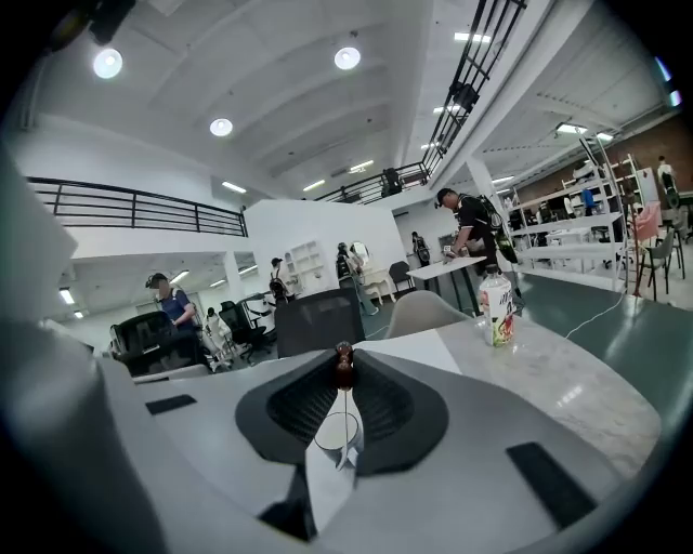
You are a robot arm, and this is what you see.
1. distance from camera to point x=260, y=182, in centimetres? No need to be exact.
Point x=260, y=182 sits about 477cm away.
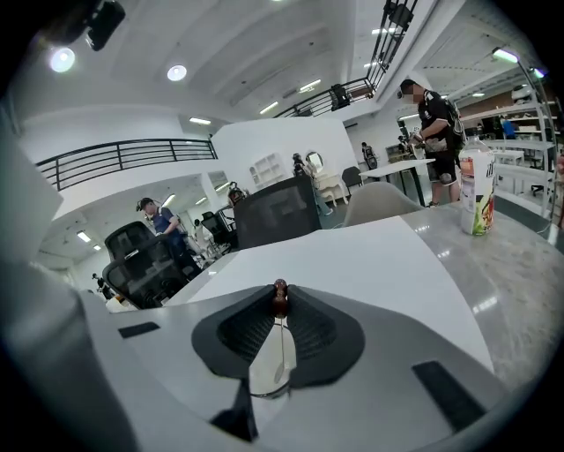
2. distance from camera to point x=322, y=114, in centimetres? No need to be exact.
Point x=322, y=114 sits about 339cm away.
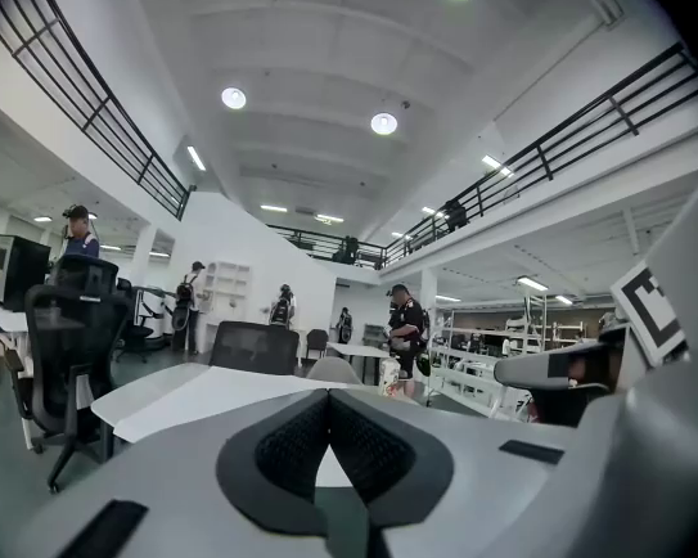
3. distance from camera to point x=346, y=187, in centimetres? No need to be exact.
Point x=346, y=187 sits about 608cm away.
